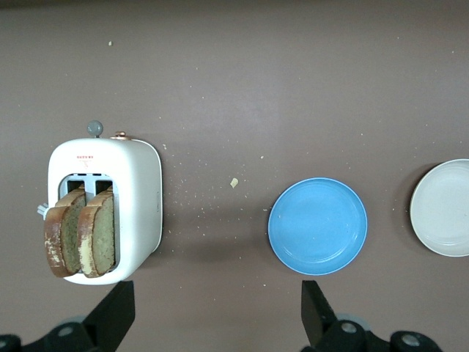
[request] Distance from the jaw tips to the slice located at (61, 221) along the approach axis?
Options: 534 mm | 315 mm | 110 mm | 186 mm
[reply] 186 mm
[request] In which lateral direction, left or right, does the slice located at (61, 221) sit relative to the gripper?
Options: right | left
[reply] left
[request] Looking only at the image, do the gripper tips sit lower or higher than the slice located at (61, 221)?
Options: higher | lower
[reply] lower
